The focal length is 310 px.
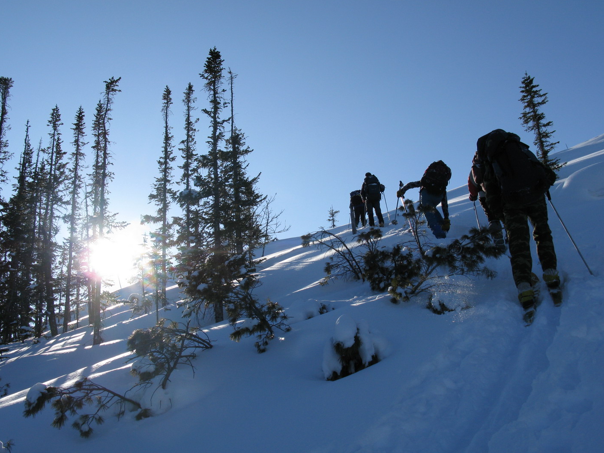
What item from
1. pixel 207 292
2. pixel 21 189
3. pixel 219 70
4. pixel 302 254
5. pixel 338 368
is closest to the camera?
pixel 338 368

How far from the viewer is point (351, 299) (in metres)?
5.00

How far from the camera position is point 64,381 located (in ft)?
12.9

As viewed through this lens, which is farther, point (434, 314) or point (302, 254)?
point (302, 254)

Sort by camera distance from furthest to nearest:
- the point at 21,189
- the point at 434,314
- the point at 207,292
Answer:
1. the point at 21,189
2. the point at 207,292
3. the point at 434,314

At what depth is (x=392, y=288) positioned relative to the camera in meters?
3.92

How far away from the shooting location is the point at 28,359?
39.6 ft

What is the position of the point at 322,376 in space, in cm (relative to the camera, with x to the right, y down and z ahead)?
(20, 143, 290)

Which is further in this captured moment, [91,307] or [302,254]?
[91,307]

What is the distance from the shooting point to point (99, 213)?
1609cm

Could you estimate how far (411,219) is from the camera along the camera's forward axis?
5.36 metres

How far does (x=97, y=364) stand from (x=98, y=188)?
557 inches

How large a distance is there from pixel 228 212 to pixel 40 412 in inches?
378

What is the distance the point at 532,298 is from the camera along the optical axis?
298 centimetres

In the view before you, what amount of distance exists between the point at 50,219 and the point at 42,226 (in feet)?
2.46

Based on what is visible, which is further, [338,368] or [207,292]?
[207,292]

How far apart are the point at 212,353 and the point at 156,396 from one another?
0.94 metres

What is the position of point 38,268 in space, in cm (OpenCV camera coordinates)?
(-1759, 283, 2117)

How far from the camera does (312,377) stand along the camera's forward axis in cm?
290

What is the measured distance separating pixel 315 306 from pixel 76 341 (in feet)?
51.4

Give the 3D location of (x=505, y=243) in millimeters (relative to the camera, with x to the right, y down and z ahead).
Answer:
(2920, 252, 4303)

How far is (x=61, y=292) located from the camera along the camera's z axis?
23.1 metres

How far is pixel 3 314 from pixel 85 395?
2128 cm
